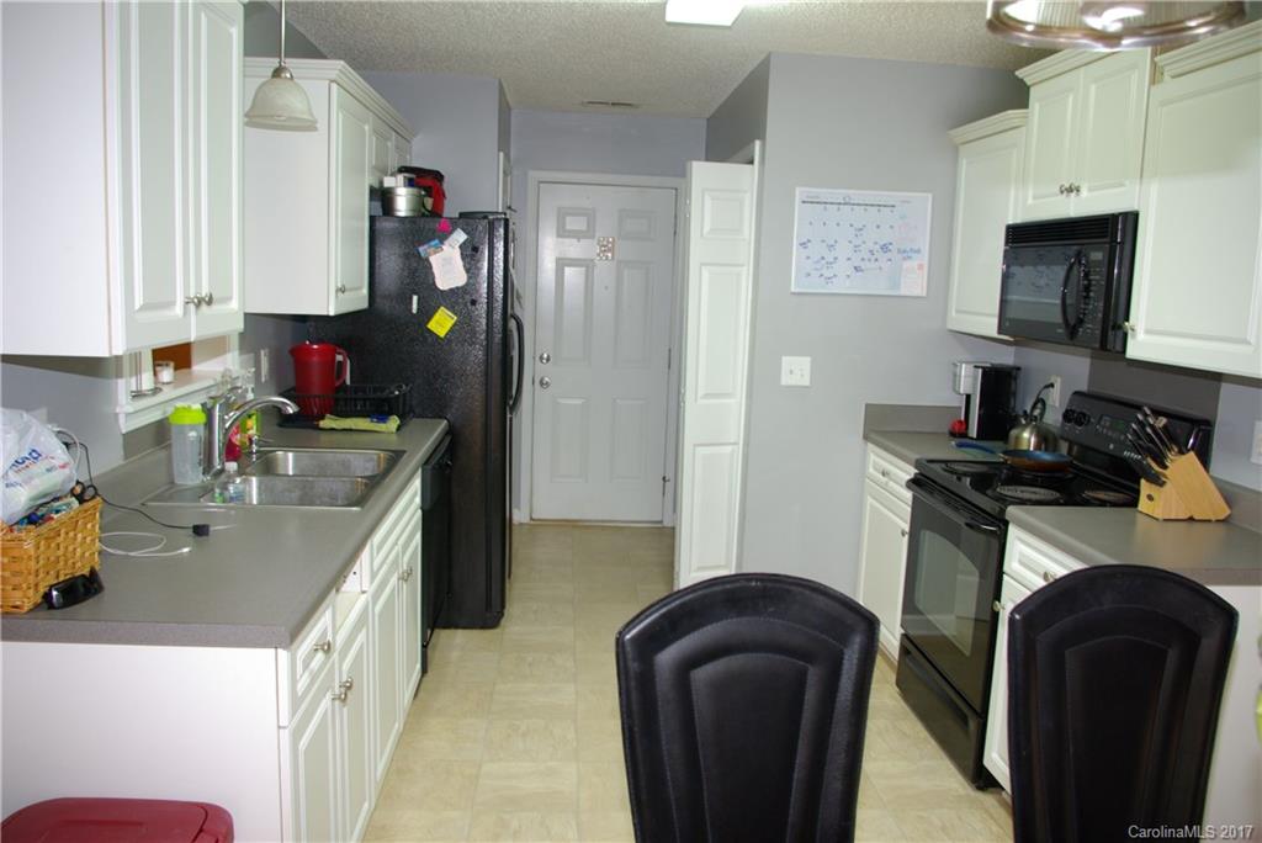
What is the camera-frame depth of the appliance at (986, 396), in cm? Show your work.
Opposite edges: (986, 362), (986, 441)
Physical span parallel to the image plane ≈ 33.9 cm
Span in pixels = 441 - 362 = 79 px
Focal length ≈ 950 px
Distance from the camera = focal length · physical span / span in pixels = 950 · 33.9 / 79 = 407.7 cm
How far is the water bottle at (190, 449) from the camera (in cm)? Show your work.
Opposite edges: (187, 403), (187, 486)
Physical span parallel to the image plane ≈ 23.7 cm
Span in pixels = 486 - 403 = 83 px
Distance from the camera = focal length · physical span / span in pixels = 950 · 23.7 / 83 = 271.3 cm
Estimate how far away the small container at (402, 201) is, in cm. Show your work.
Opposite edges: (381, 201), (428, 201)
Physical span parallel to the image plane ≈ 19.9 cm
Span in pixels = 428 - 381 = 47 px
Distance from the camera = focal length · physical span / span in pixels = 950 · 19.9 / 47 = 402.2 cm
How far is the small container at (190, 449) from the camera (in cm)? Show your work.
Opposite edges: (187, 403), (187, 486)
Physical span parallel to the image plane ≈ 23.6 cm
Span in pixels = 486 - 403 = 83 px
Distance from the camera = focal length · physical span / span in pixels = 950 · 23.6 / 83 = 270.1 cm
